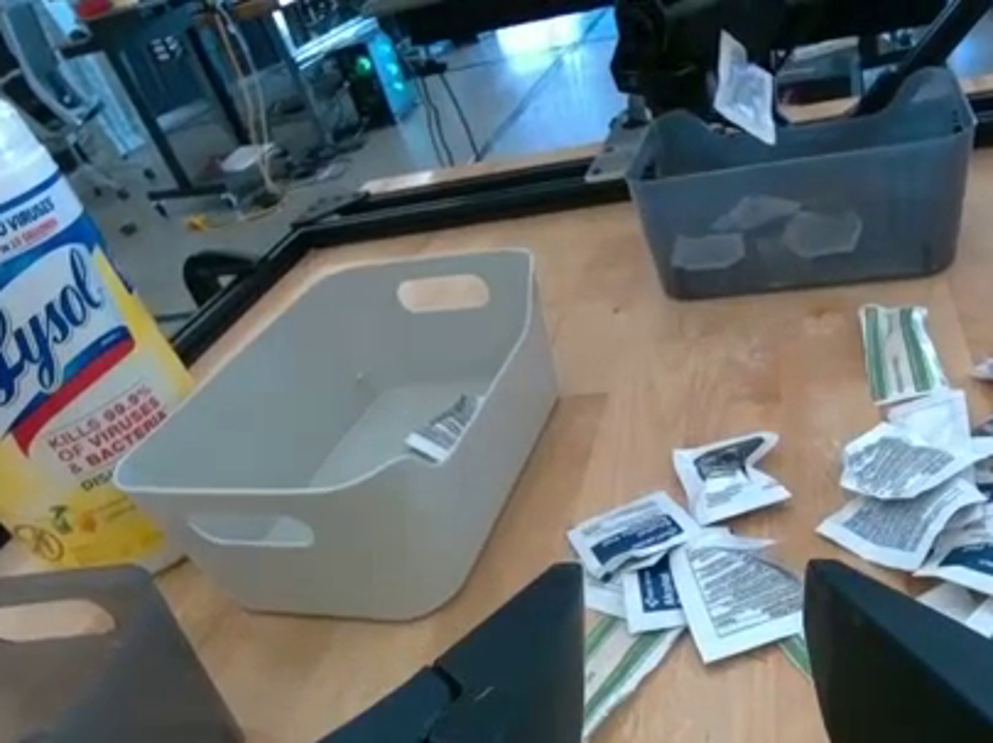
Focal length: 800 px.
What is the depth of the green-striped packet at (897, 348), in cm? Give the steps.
Actual size ≈ 3.4 cm
Endpoints: (867, 357), (930, 339)
Apparent size = √((930 - 867)² + (357 - 339)²) = 66 px
Distance from the camera = focal length · actual size / apparent size = 800 · 3.4 / 66 = 41.2 cm
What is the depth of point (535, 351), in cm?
39.9
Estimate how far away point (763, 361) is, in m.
0.426
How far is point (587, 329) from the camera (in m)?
0.498
